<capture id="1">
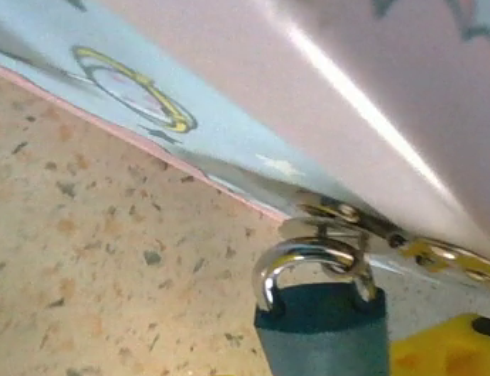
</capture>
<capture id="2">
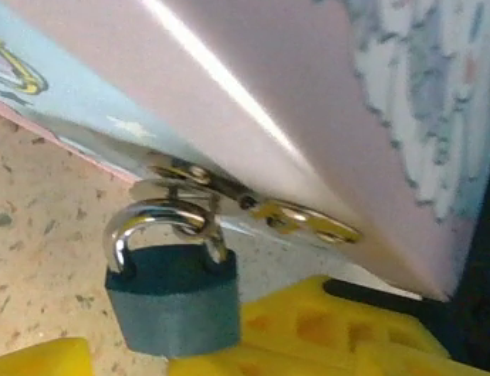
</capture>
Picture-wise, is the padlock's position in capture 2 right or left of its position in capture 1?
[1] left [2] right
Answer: [1]
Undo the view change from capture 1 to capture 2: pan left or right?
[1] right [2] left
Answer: [2]
